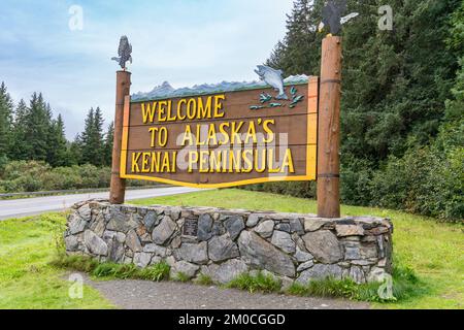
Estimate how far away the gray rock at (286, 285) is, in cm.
491.8
